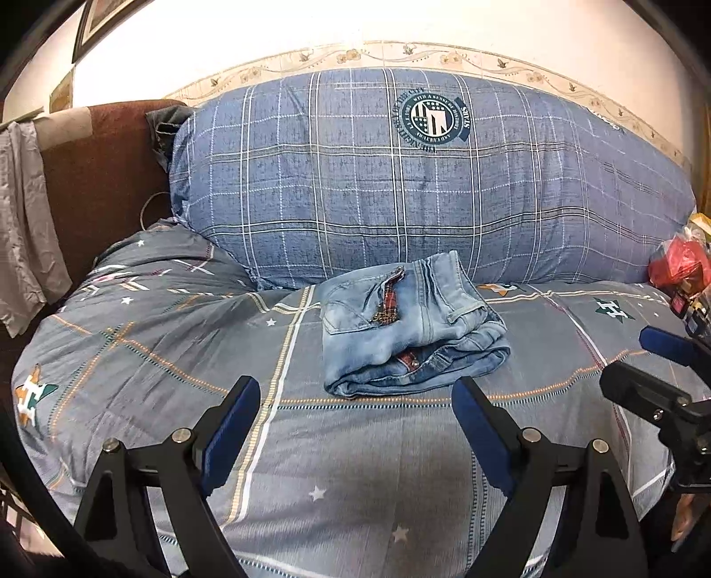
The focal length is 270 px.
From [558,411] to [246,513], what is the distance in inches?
13.44

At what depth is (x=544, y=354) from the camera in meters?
0.295

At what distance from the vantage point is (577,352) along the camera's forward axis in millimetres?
285

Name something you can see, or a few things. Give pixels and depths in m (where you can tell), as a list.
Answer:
- grey patterned bedspread (156,356): 0.268 m
- red package (678,262)
- large blue plaid pillow (333,187): 0.461 m

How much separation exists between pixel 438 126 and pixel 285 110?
11.79 inches

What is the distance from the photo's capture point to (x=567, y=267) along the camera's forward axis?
476mm

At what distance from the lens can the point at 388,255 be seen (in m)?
0.494

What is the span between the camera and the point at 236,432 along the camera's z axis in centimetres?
8.1

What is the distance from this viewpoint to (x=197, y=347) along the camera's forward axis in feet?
1.063

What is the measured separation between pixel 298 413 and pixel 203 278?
28.8 cm

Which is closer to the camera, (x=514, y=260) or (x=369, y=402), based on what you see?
(x=369, y=402)

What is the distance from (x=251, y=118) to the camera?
0.429m

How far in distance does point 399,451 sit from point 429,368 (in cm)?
9.2

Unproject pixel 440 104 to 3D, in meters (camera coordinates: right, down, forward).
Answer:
(0.167, -0.391, 0.405)

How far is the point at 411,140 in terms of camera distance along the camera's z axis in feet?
1.419

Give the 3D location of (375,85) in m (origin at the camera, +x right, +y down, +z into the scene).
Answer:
(0.041, -0.429, 0.404)

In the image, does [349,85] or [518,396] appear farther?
[349,85]

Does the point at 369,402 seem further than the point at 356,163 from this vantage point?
No
